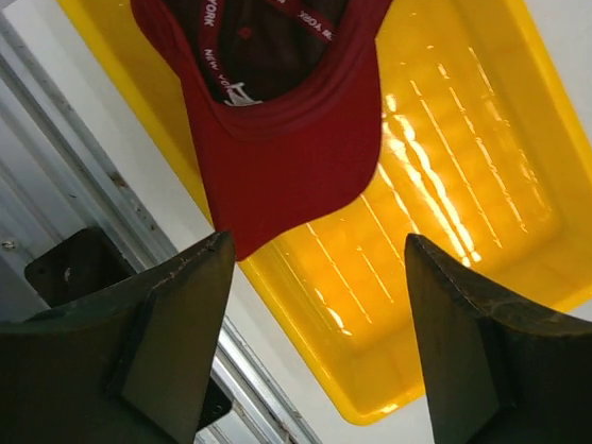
How far forward along the approach axis does the red hat @ (266, 21) sit relative to the gripper's fingertips (m)? Answer: Projected onto the approach axis, the distance from the fingertips to the red hat @ (266, 21) comes to 0.208 m.
How far forward along the approach axis does the yellow tray @ (490, 172) sit relative to the gripper's fingertips (m)? Answer: Projected onto the approach axis, the distance from the fingertips to the yellow tray @ (490, 172) comes to 0.149 m.
Which way must you shift to be aligned with the yellow tray @ (490, 172): left or right? Answer: To line up with the yellow tray @ (490, 172), the gripper must shift right.
The gripper needs to line up with the red hat @ (266, 21); what side-to-side move does that take (m)? Answer: The left/right gap between the gripper fingers and the red hat @ (266, 21) measures 0.044 m to the left.
